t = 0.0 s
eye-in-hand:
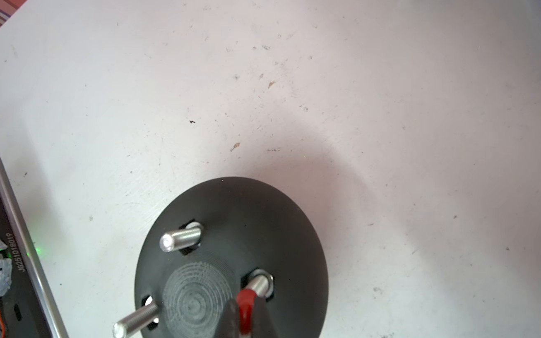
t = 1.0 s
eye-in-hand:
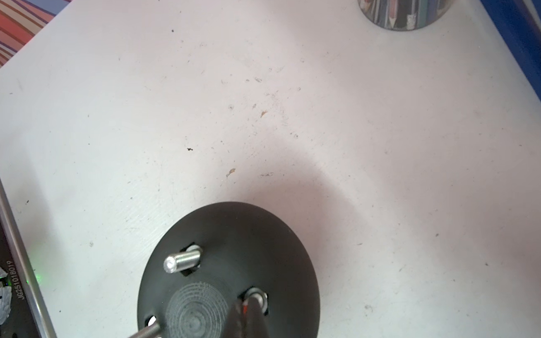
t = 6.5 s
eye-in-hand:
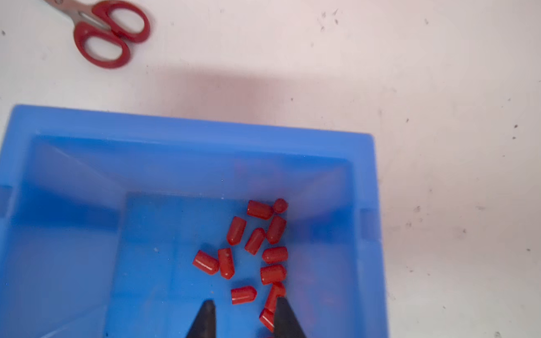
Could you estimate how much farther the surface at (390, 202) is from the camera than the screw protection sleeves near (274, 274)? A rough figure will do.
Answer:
0.04 m
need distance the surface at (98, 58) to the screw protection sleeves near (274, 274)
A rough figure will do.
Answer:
0.23 m
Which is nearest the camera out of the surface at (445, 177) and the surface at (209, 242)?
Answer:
The surface at (209, 242)
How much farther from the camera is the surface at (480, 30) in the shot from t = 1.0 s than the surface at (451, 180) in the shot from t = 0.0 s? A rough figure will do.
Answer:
0.04 m
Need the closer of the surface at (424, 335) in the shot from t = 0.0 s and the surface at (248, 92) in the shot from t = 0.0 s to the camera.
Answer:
The surface at (424, 335) in the shot from t = 0.0 s
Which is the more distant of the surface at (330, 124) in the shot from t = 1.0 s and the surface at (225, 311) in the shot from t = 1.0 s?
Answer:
The surface at (330, 124) in the shot from t = 1.0 s
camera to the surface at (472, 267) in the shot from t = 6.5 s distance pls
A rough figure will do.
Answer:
0.25 m
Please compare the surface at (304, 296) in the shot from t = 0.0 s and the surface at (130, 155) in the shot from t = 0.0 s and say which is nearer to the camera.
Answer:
The surface at (304, 296) in the shot from t = 0.0 s
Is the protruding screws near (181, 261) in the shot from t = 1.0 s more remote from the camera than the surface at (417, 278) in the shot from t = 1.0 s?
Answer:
No
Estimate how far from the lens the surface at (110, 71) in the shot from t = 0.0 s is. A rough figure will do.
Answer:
0.29 m
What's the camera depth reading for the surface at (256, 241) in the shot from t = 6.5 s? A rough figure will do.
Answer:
0.21 m
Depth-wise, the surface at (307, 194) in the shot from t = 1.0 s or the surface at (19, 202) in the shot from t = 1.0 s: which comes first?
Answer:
The surface at (307, 194) in the shot from t = 1.0 s
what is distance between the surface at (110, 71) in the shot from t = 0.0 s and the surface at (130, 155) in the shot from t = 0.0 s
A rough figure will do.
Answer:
0.10 m
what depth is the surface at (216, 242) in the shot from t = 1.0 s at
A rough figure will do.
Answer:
0.15 m
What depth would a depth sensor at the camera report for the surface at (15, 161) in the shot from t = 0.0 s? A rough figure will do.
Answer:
0.30 m
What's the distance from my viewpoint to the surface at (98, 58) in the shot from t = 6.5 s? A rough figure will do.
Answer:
0.24 m
